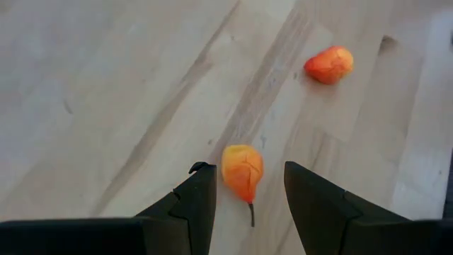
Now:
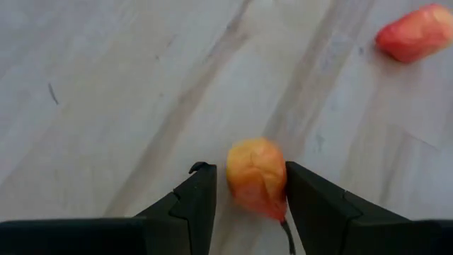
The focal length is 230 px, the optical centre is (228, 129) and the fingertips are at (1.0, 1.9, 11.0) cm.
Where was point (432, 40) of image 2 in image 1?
[337, 70]
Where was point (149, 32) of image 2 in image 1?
[137, 62]
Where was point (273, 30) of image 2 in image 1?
[231, 60]
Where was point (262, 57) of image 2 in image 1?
[223, 80]
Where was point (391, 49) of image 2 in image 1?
[314, 74]
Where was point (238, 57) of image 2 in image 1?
[205, 81]
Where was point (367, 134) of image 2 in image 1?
[298, 135]
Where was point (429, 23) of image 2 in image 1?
[335, 58]
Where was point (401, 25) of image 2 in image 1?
[319, 59]
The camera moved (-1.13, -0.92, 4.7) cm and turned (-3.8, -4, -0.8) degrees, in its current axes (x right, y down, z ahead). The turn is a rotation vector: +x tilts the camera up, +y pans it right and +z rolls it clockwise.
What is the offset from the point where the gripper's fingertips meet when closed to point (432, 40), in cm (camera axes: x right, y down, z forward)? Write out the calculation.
In image 1: (337, 70)
Lens distortion: small
With the camera's turn undone = (337, 70) rotated by (3.8, 4, 0.8) degrees = (361, 53)
Shift in x = 361 - 432 = -71 px
Pixels from centre = 361 - 228 = 133 px
Depth = (focal length * move right - pixels from centre * move ahead) / shift = (230 * (-1.13) - 133 * 4.7) / (-71) = (-259.9 - 625.1) / (-71) = -885 / (-71) = 12.5 cm
Right of the camera ~ 11.3 cm
Down from the camera ~ -4.9 cm
Offset = (right, down, depth) - fingertips = (11.3, -4.9, 12.5) - (1.0, 1.9, 11.0) = (10.3, -6.8, 1.5) cm
Between the fingers? no
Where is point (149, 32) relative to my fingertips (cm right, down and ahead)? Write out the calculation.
In image 1: (137, 62)
Lens distortion: small
With the camera's turn undone = (137, 62) rotated by (3.8, 4, 0.8) degrees = (154, 46)
Shift in y = 46 - 32 = 14 px
Pixels from centre = 46 - 129 = -83 px
Depth = (focal length * move down - pixels from centre * move ahead) / shift = (230 * (-0.92) - (-83) * 4.7) / 14 = (-211.6 - (-390.1)) / 14 = 178.5 / 14 = 12.8 cm
Right of the camera = (x - centre x) * depth / focal length = (149 - 228) * 12.8 / 230 = -4.4 cm
Down from the camera = (y - centre y) * depth / focal length = (32 - 129) * 12.8 / 230 = -5.4 cm
Offset = (right, down, depth) - fingertips = (-4.4, -5.4, 12.8) - (1.0, 1.9, 11.0) = (-5.4, -7.3, 1.8) cm
Between the fingers? no
